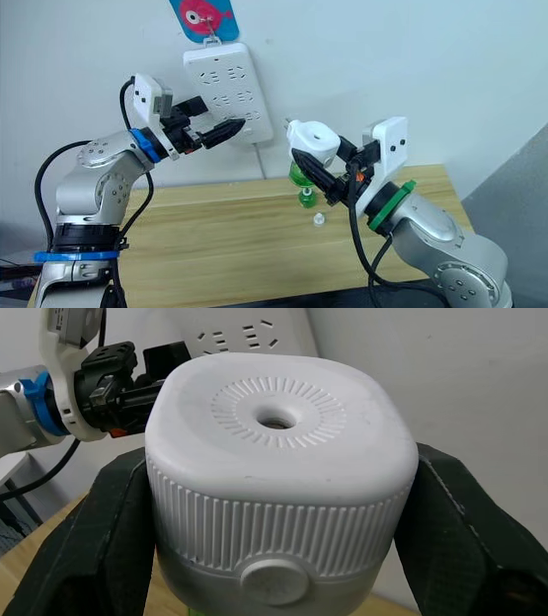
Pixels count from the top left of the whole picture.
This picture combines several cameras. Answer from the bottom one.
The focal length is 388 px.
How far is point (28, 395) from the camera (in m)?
0.264
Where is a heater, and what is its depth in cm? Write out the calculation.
Location: (280, 461)
Opposite edges: (149, 481), (407, 498)
Size in pixels = sqrt((407 - 149)^2 + (498 - 481)^2) = 259 px
Actual size ≈ 4.9 cm
Distance = focal length * actual size / size in pixels = 388 * 4.9 / 259 = 7.3 cm
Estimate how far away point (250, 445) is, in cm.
7.4
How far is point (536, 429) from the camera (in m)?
0.209
